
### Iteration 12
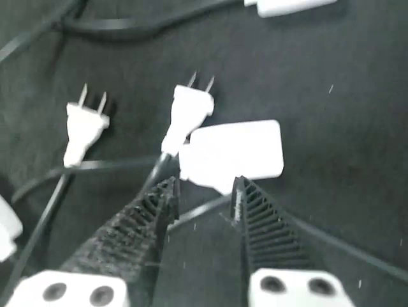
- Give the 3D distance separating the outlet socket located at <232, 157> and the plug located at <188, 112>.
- 37 millimeters
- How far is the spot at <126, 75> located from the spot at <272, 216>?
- 127 millimeters
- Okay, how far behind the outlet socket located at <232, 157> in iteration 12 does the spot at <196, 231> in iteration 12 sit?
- 25 millimeters

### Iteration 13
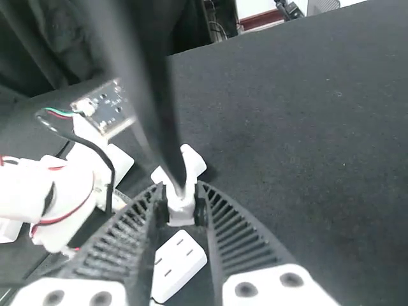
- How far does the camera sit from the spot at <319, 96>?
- 300 millimeters
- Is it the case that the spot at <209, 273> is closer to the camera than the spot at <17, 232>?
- Yes
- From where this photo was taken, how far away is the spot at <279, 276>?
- 78 millimeters
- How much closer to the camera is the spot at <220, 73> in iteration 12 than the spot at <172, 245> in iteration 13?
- 45 millimeters

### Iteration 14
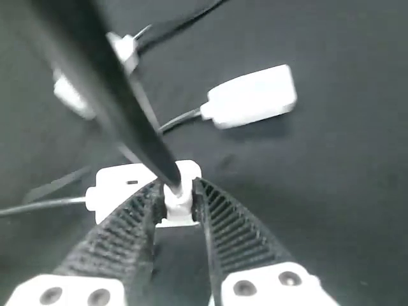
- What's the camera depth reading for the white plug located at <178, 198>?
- 120 millimeters
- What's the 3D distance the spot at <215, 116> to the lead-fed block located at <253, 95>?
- 29 millimeters
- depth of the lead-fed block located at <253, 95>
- 196 millimeters
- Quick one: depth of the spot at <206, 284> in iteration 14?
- 182 millimeters

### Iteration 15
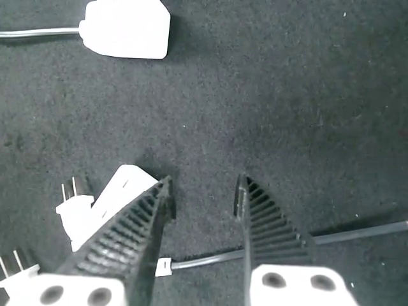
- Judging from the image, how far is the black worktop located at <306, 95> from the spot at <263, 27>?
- 46 millimeters
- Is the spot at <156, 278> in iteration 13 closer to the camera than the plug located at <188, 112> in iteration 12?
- No
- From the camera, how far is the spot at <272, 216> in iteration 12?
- 106 millimeters
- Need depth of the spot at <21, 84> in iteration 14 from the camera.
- 226 millimeters
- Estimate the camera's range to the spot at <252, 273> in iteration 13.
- 79 millimeters
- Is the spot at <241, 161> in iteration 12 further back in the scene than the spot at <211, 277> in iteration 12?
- No
